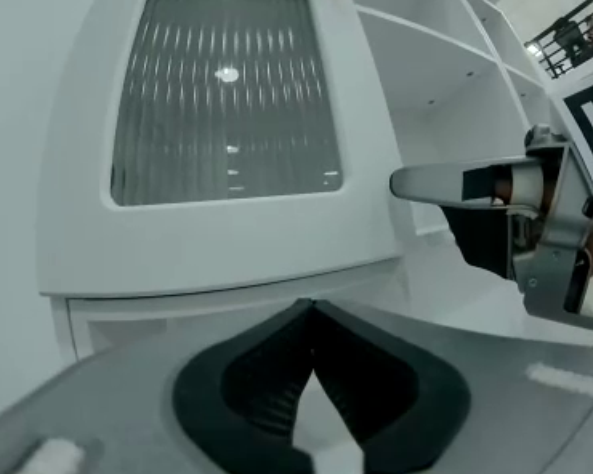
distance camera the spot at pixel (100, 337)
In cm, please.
About 15.8 cm
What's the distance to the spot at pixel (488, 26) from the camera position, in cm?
About 45.9 cm
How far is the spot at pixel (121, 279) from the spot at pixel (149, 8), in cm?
About 24.6 cm
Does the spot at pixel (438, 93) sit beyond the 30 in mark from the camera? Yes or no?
No
